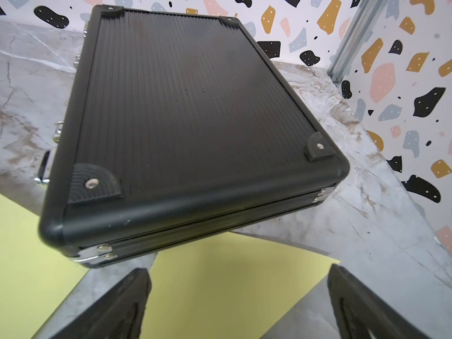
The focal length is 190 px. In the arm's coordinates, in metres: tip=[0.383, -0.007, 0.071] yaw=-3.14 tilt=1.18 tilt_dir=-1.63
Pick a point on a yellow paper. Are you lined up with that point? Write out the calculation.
Yellow paper: pixel (229, 281)
Going straight down, the gripper lands at: (228, 296)
Gap right in the picture ≈ 0.000 m
Gap up in the picture ≈ 0.008 m
Picture right, in the arm's axes = (cos(yaw), sin(yaw)) = (cos(-3.14), sin(-3.14)) = (-1.000, -0.002)
Picture up, in the arm's axes = (-sin(yaw), cos(yaw)) = (0.002, -1.000)
Move = gap right × picture right + gap up × picture up = 0.000 × (-1.000, -0.002) + 0.008 × (0.002, -1.000) = (0.000, -0.008) m
Goal = tip + move = (0.383, -0.007) + (0.000, -0.008) = (0.383, -0.015) m
Length of the move = √(0.000² + (-0.008)²) = 0.008 m
Lined up (within 0.02 m)? 0.008 < 0.02, so yes
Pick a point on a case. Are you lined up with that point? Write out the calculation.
Case: pixel (195, 150)
Going straight down, the gripper lands at: (228, 296)
Gap right in the picture ≈ -0.034 m
Gap up in the picture ≈ 0.071 m
Picture right, in the arm's axes = (cos(yaw), sin(yaw)) = (cos(-3.14), sin(-3.14)) = (-1.000, -0.002)
Picture up, in the arm's axes = (-sin(yaw), cos(yaw)) = (0.002, -1.000)
Move = gap right × picture right + gap up × picture up = -0.034 × (-1.000, -0.002) + 0.071 × (0.002, -1.000) = (0.034, -0.071) m
Goal = tip + move = (0.383, -0.007) + (0.034, -0.071) = (0.417, -0.078) m
Length of the move = √(0.034² + (-0.071)²) = 0.079 m
Lined up (within 0.02 m)? 0.079 ≥ 0.02, so no
